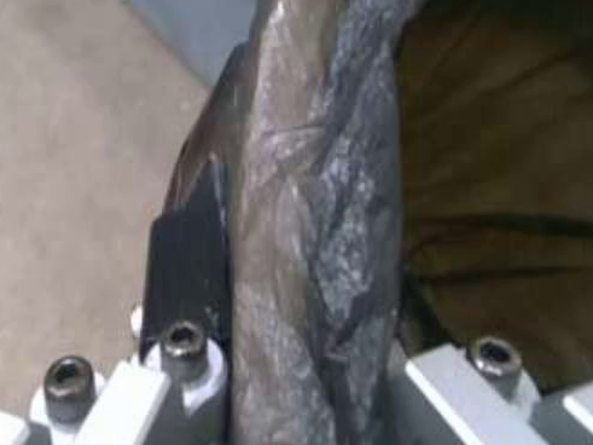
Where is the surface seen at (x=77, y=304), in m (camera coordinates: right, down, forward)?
(-0.205, 0.059, 0.535)

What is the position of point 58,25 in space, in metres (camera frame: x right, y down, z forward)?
(-0.339, -0.210, 0.795)

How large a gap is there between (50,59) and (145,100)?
6.17 inches

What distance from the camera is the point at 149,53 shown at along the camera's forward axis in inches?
30.22

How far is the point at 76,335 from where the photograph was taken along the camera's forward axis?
20.32 inches

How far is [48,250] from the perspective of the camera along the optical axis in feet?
1.858

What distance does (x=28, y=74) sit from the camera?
0.727 m

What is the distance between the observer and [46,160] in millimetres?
638

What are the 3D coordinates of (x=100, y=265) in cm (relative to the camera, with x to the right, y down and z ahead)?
(-19.3, 3.3, 56.4)

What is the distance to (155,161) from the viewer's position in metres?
0.654

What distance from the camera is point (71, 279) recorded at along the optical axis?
1.805ft

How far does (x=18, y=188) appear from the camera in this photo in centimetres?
61.2

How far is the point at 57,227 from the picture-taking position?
22.99 inches
